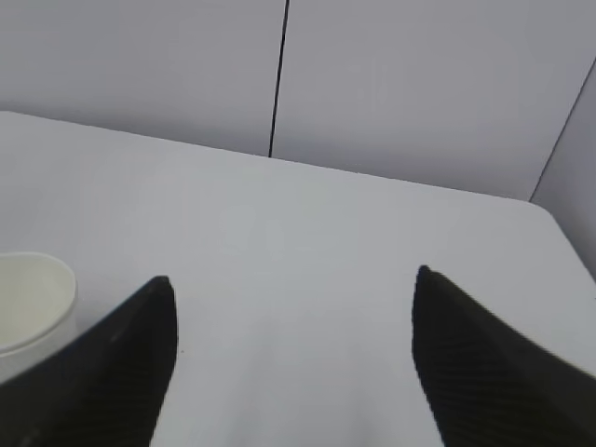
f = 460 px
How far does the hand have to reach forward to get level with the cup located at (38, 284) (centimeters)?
About 14.8 centimeters.
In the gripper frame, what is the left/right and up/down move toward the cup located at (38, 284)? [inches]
You'd move 6.3 inches left and 3.6 inches down.
